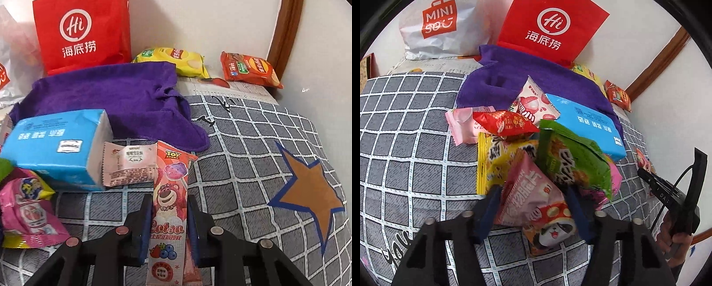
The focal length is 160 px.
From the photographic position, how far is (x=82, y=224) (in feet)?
0.448

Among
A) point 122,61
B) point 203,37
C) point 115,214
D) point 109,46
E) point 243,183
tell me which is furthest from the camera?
point 203,37

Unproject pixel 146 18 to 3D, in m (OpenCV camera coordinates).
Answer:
(-0.076, -0.349, 0.354)

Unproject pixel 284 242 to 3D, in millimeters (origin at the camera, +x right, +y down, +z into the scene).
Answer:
(123, 105, 128)

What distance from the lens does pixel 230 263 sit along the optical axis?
5.2 cm

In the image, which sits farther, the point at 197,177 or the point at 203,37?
the point at 203,37

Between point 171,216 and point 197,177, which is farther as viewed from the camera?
point 197,177

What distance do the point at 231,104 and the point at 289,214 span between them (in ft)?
0.716

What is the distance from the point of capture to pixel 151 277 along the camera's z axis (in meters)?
0.076

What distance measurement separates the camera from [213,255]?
0.064 m

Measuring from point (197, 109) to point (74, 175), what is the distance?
213mm

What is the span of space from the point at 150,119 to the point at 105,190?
0.103m

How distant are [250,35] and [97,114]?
51.6 cm

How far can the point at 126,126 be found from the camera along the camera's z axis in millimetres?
211

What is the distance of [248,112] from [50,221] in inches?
13.47

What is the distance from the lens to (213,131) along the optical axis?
24.0cm

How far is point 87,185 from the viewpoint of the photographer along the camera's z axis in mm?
150

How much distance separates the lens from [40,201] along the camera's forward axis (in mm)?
106

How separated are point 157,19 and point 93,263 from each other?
50.7cm

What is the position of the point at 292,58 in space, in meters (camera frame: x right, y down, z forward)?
(0.381, -0.287, 0.388)

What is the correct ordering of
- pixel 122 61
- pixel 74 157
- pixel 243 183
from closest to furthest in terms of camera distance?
pixel 74 157 < pixel 243 183 < pixel 122 61

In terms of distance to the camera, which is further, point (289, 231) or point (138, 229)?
point (289, 231)

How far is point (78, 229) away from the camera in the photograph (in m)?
0.131
